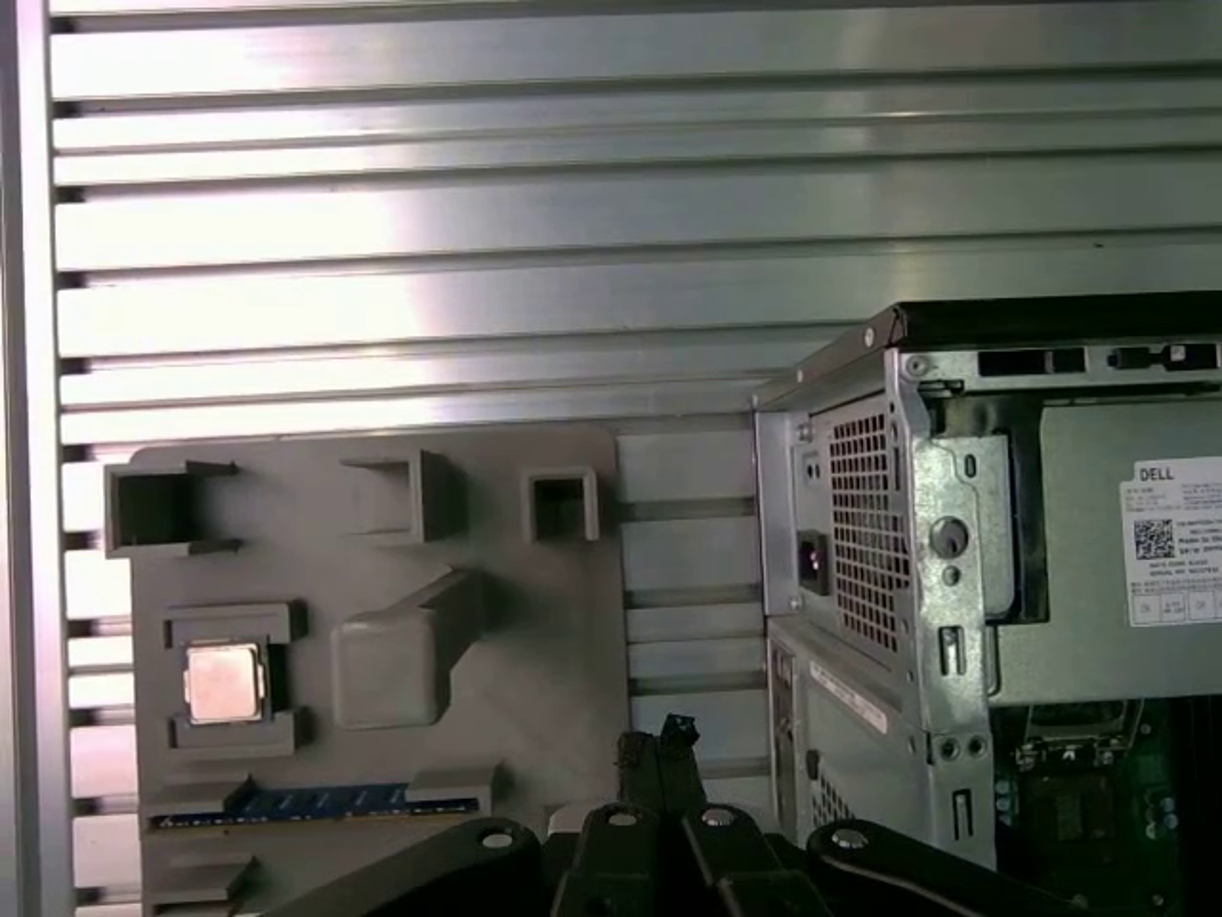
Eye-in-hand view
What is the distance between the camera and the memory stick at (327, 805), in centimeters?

about 32 centimeters

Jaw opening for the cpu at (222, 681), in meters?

about 0.03 meters

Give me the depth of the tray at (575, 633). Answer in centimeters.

about 34 centimeters

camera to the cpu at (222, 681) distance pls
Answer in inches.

about 13 inches

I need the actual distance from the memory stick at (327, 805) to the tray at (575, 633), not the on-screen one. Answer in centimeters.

about 13 centimeters

